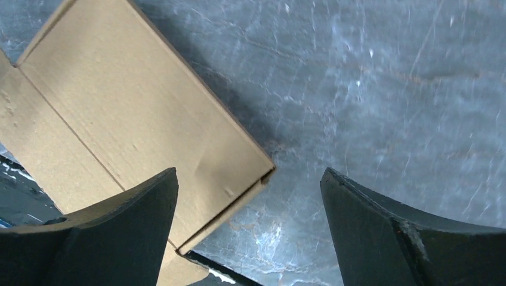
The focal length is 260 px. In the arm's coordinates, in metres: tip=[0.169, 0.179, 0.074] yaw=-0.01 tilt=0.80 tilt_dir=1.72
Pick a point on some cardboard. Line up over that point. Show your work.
Cardboard: pixel (113, 115)
Where the gripper would land: (253, 167)
Gap right in the image ≈ -0.096 m
Gap up in the image ≈ 0.034 m
Image right, in the arm's axes = (cos(yaw), sin(yaw)) = (cos(-0.01), sin(-0.01)) = (1.000, -0.010)
Image up, in the arm's axes = (-sin(yaw), cos(yaw)) = (0.010, 1.000)
Move = gap right × image right + gap up × image up = -0.096 × (1.000, -0.010) + 0.034 × (0.010, 1.000) = (-0.096, 0.035) m
Target = tip + move = (0.169, 0.179) + (-0.096, 0.035) = (0.073, 0.214) m
Distance to move = √((-0.096)² + 0.035²) = 0.102 m
Lined up before the move (within 0.02 m)? 0.102 ≥ 0.02, so no
